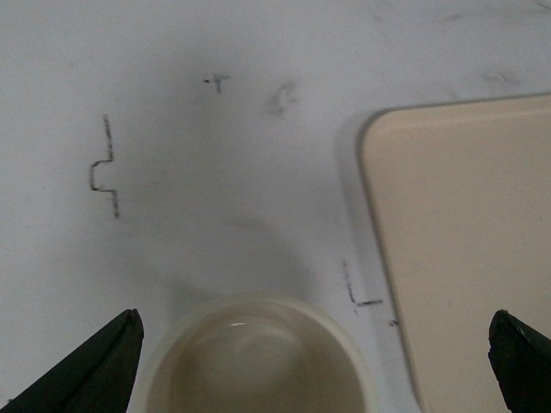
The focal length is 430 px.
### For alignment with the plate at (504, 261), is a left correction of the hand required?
no

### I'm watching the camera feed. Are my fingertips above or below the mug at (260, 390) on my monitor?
above

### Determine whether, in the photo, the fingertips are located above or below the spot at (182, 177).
below

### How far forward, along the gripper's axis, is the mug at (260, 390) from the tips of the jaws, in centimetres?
8 cm

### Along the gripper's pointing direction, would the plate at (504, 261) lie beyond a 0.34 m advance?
no

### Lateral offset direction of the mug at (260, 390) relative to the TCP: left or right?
left

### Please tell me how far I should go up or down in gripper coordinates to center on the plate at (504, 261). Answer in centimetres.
9 cm down

